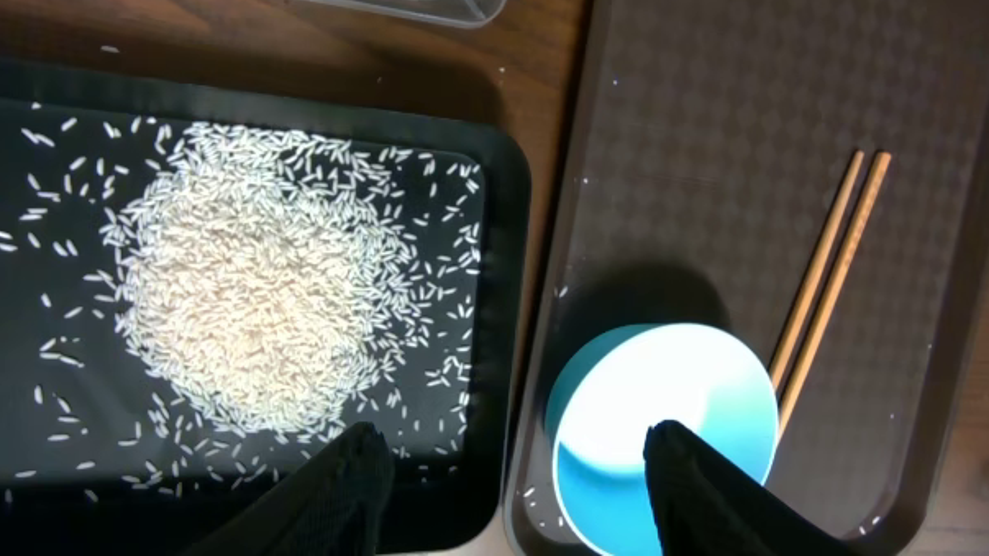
The pale blue bowl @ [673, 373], left or right of the fingertips, and how much? I need it in centimetres. Format: JSON Count right as positive.
=> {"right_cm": 8.9}
Distance the end effector must still advance to draw level with the pale blue bowl? I need it in centimetres. Format: JSON
=> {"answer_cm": 16.3}
